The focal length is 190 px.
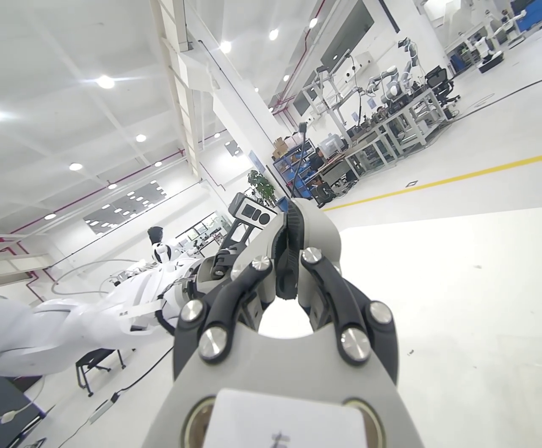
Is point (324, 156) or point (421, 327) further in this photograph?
point (324, 156)

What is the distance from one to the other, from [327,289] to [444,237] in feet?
1.754

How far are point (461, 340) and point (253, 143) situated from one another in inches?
205.66

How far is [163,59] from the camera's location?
4.371 meters

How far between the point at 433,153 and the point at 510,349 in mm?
3451

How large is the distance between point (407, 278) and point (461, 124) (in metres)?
4.108

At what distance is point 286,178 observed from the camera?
527.4cm

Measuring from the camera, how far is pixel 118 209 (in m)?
6.116

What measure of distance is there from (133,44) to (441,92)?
252.20 inches

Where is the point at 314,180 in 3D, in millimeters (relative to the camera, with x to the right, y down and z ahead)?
(664, -695, 4638)

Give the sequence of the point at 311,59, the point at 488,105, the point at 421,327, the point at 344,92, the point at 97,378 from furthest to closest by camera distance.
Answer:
the point at 311,59 → the point at 344,92 → the point at 97,378 → the point at 488,105 → the point at 421,327

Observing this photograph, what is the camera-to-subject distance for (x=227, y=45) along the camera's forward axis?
4.691 m

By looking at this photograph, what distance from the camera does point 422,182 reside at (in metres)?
2.364

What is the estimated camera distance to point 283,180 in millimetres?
5307

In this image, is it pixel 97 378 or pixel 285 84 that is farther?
pixel 285 84

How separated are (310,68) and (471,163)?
20.663ft

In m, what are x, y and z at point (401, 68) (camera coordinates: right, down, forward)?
(2.366, -2.909, 3.911)

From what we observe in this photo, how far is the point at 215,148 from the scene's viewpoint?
7045 millimetres

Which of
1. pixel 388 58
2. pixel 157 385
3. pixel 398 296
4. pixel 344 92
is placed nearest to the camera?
pixel 398 296

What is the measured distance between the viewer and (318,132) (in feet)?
18.963

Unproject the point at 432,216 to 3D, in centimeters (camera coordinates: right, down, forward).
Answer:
(131.7, 6.1, 170.8)

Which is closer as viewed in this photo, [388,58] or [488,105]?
[488,105]

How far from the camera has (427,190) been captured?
2.135 metres
